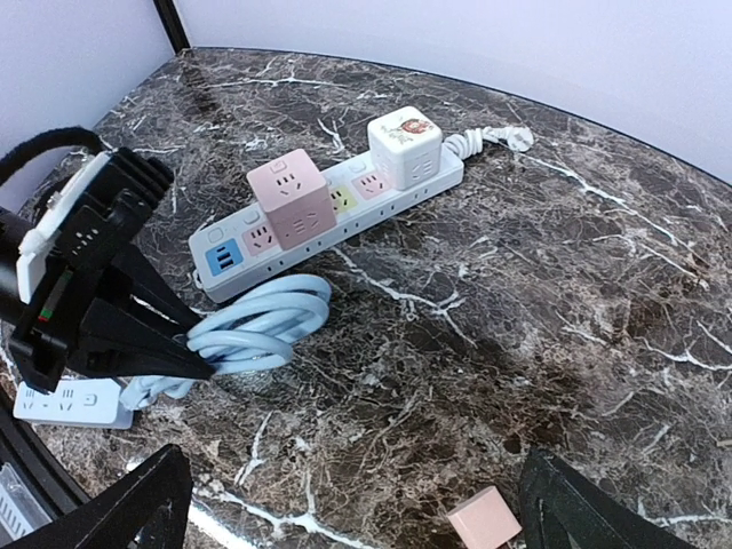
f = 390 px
Where should a robot be, right or left of the pink plug, to pull it away from the side edge of the picture it's nearest?
A. left
B. right
A
Which direction, left or right, would you tug the pink plug to get it nearer the middle of the image?
A. left
B. right
A
Going to the pink cube adapter at 295,197 and then back again, does the gripper move leftward first, in the camera's view?
A. no
B. yes
B
